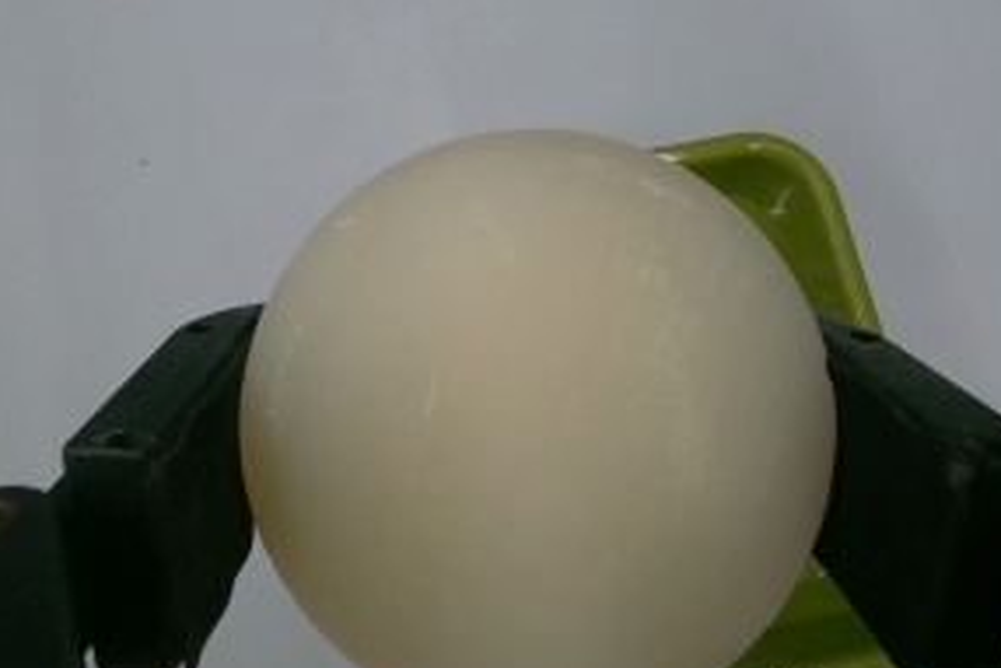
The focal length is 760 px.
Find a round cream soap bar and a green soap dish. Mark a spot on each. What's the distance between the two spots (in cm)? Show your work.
Round cream soap bar: pixel (540, 414), depth ≈ 6.9 cm
Green soap dish: pixel (817, 655), depth ≈ 16.6 cm
Gap in the image plane ≈ 10.1 cm
Depth gap = 16.6 − 6.9 = 9.7 cm
Total distance = √(gap in the image plane² + depth gap²) = √(10.1² + 9.7²) = 14.0 cm
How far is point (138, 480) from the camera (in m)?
0.063
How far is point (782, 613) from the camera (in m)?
0.184
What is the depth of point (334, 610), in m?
0.076
